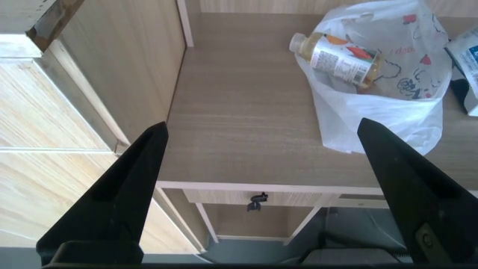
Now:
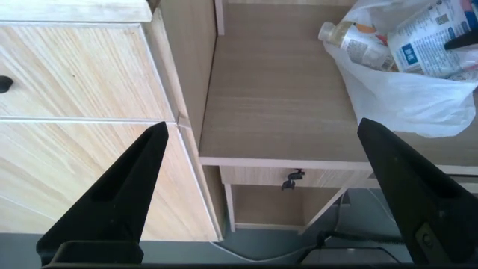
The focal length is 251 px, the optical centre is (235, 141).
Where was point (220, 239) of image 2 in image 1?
[202, 251]
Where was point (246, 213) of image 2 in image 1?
[227, 226]
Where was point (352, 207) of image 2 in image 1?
[339, 216]
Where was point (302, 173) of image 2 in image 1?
[266, 196]
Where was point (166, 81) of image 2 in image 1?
[90, 112]
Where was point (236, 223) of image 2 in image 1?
[218, 235]
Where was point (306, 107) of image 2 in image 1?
[272, 124]
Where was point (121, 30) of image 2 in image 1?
[14, 64]
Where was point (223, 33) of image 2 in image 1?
[192, 45]
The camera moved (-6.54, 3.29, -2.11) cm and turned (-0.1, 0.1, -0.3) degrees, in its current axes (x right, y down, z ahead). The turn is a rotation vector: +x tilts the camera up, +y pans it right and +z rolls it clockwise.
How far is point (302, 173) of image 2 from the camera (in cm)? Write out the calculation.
Match in image 1: (266, 196)
Lens distortion: small
With the camera's turn undone = (266, 196) rotated by (0.1, -0.1, 0.3) degrees = (265, 196)
Shift in x = 265 - 302 = -37 px
Pixels from centre = 265 - 235 = 30 px
Depth = (focal length * move right - pixels from centre * move ahead) / shift = (251 * (-6.54) - 30 * (-2.11)) / (-37) = (-1641.54 - (-63.3)) / (-37) = -1578.24 / (-37) = 42.7 cm
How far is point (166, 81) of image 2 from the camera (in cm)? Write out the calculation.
Match in image 1: (90, 112)
Lens distortion: small
With the camera's turn undone = (90, 112) rotated by (0.1, -0.1, 0.3) degrees = (90, 111)
Shift in x = 90 - 166 = -76 px
Pixels from centre = 90 - 235 = -145 px
Depth = (focal length * move right - pixels from centre * move ahead) / shift = (251 * (-6.54) - (-145) * (-2.11)) / (-76) = (-1641.54 - 305.95) / (-76) = -1947.49 / (-76) = 25.6 cm
